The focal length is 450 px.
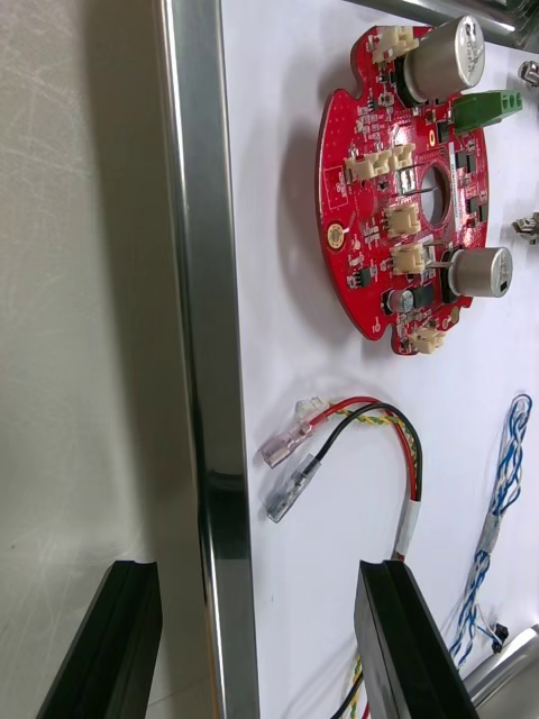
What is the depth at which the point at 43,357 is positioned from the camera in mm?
98

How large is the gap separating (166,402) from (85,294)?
3.4 centimetres

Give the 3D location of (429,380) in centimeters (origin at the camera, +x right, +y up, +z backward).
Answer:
(6.7, -0.8, -17.5)

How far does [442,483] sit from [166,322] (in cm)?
15.0

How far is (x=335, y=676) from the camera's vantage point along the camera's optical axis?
0.601 feet

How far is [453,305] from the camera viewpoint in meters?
0.150

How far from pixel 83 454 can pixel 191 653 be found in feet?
0.262

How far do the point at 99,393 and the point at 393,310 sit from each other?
0.084 meters

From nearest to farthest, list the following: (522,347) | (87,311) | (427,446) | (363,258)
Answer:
(87,311) < (363,258) < (427,446) < (522,347)

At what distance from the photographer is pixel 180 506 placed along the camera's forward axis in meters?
0.125

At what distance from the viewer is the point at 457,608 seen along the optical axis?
0.760 feet

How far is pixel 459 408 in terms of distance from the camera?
19.1 cm

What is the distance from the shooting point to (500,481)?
0.225 m

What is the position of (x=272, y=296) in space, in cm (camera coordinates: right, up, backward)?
(0.4, 1.8, -12.7)

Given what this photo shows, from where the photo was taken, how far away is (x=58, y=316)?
0.323 ft

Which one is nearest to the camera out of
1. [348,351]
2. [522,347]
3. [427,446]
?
[348,351]

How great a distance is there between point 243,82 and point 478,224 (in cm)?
9.5

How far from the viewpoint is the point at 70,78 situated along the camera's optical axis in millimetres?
90

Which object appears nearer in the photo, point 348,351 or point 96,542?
point 96,542

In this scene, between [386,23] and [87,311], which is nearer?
[87,311]

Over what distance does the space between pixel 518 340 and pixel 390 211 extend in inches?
4.87

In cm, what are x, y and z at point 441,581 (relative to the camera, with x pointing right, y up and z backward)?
(9.0, -10.9, -21.6)

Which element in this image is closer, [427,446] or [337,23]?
[337,23]
